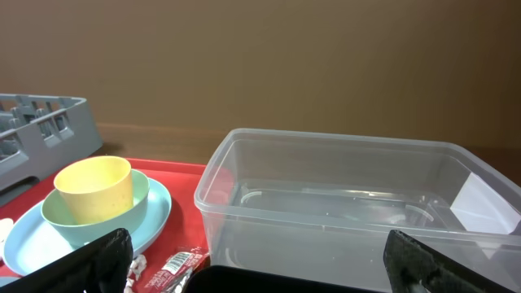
**Question:** From the wrist camera's view, if the gripper slides right, is it moving away from or toward the yellow cup at (93, 183)?
**Answer:** away from

**Question:** If the gripper closed right now aiming at the yellow cup at (93, 183), on which side of the gripper, from the camera's view, would the yellow cup at (93, 183) be left behind, left or right?
**Answer:** left

**Question:** With sorted(objs, key=lambda o: -o.x), would the pale green bowl at (78, 234) appear before or after a detection at the image's centre column?
**Answer:** after

